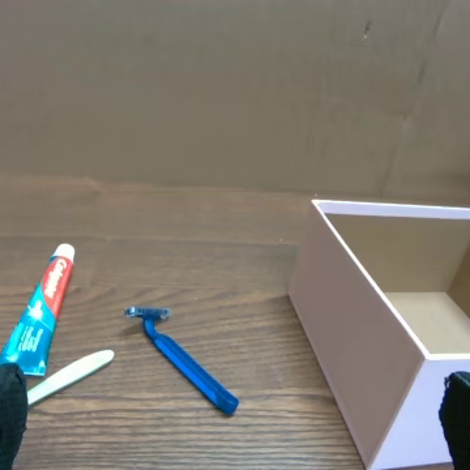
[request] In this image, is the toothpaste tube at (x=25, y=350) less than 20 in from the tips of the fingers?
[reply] Yep.
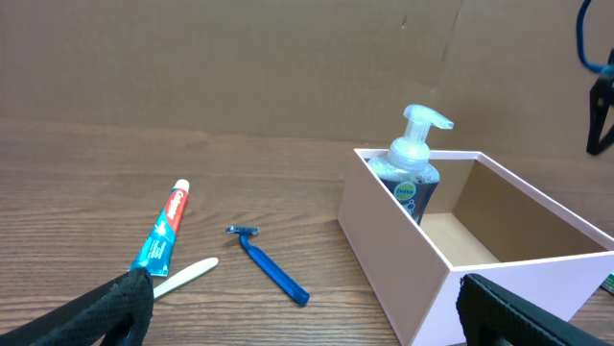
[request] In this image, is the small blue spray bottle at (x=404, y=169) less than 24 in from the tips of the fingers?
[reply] Yep.
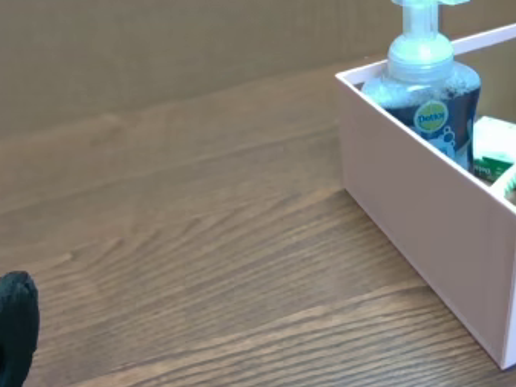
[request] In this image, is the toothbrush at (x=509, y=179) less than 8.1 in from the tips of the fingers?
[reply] Nope.
